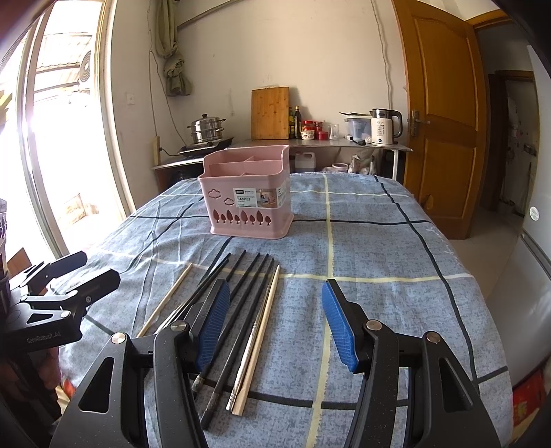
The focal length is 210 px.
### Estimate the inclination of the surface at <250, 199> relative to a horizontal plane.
88°

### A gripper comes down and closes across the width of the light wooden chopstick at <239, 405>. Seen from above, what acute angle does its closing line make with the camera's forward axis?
79°

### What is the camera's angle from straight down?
61°

